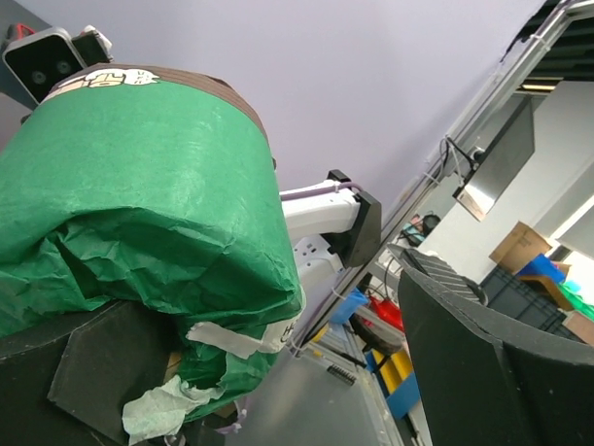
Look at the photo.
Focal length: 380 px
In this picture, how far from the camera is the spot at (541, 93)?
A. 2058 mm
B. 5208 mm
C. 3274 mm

C. 3274 mm

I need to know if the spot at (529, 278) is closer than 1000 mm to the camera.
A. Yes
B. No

B. No

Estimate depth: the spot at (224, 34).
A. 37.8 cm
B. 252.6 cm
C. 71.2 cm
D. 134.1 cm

C. 71.2 cm

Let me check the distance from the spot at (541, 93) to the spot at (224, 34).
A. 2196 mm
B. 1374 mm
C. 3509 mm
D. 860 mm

C. 3509 mm

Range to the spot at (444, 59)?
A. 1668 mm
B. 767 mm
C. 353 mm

B. 767 mm

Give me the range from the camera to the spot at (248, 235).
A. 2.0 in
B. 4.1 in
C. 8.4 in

B. 4.1 in

